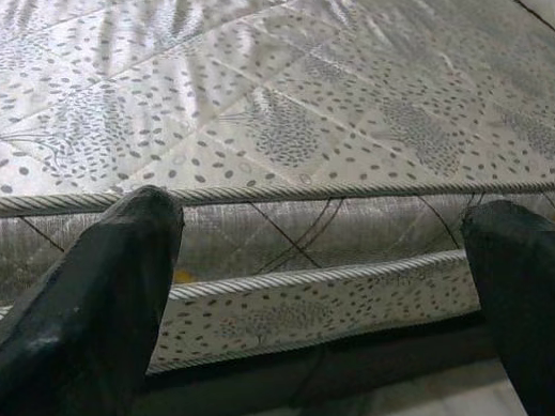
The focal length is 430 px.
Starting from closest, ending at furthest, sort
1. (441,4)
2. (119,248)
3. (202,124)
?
(119,248)
(202,124)
(441,4)

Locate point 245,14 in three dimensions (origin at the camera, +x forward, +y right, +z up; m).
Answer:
(0.527, -0.039, 0.239)

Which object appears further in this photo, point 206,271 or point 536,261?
point 206,271

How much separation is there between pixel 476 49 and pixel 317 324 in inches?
18.57

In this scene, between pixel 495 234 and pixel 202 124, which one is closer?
pixel 495 234

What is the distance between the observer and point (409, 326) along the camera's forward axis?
0.524 meters

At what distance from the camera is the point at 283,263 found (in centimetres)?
34.4

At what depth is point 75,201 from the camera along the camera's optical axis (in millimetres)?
284

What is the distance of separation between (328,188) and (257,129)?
0.275 feet

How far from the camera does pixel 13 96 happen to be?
34.1 cm

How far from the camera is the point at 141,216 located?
0.270 feet

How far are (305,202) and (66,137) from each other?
0.184 metres

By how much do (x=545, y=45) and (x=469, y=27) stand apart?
156 millimetres

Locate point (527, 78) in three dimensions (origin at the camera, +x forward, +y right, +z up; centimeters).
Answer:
(59.5, 35.3, 18.2)

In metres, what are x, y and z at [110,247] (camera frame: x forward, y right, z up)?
(0.069, -0.026, -0.006)

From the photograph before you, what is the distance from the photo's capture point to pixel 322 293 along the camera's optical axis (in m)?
0.387

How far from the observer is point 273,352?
0.469m

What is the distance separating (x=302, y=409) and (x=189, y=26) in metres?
0.544

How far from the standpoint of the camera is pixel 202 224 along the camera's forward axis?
12.12 inches

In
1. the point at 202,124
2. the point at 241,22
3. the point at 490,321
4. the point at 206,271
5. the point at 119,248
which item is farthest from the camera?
the point at 241,22

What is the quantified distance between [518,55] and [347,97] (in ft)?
1.274

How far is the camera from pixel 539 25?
0.801 metres

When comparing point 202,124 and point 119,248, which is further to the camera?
point 202,124
